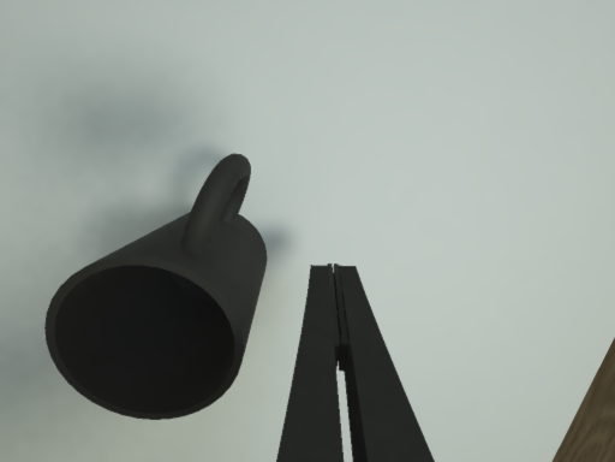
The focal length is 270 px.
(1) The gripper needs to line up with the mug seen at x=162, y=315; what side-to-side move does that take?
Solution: left 8.9 cm
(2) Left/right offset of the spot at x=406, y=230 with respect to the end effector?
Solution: right 5.3 cm
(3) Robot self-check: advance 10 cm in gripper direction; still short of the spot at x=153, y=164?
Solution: no
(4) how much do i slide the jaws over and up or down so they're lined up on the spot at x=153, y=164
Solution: left 10.1 cm; up 2.9 cm
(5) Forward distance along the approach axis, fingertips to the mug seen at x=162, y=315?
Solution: 0.9 cm
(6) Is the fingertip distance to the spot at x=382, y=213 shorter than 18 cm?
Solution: yes
